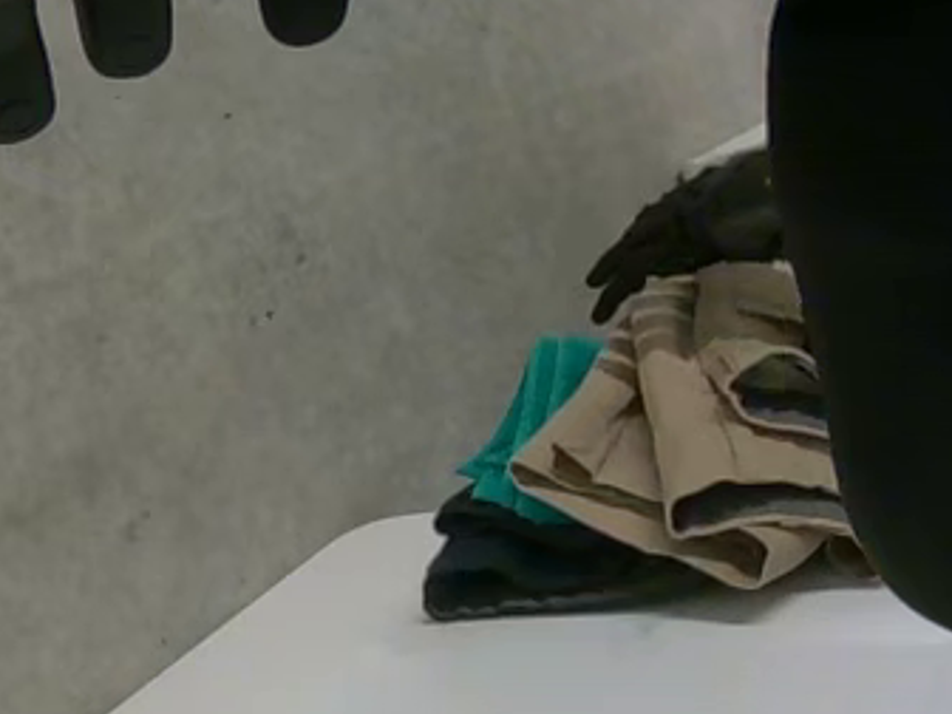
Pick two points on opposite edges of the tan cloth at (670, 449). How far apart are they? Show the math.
Actual span ≈ 15.3 cm
Edges: (633, 301), (700, 567)
Span in the image = sqrt((700 - 633)^2 + (567 - 301)^2) = 274 px
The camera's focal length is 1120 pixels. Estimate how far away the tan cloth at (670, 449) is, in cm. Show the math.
Depth = focal length * actual span / span in the image = 1120 * 15.3 / 274 = 62.5 cm
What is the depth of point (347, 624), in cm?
79.3
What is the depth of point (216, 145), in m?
0.976
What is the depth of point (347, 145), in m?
1.113
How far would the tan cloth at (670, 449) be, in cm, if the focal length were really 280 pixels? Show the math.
Depth = focal length * actual span / span in the image = 280 * 15.3 / 274 = 15.6 cm
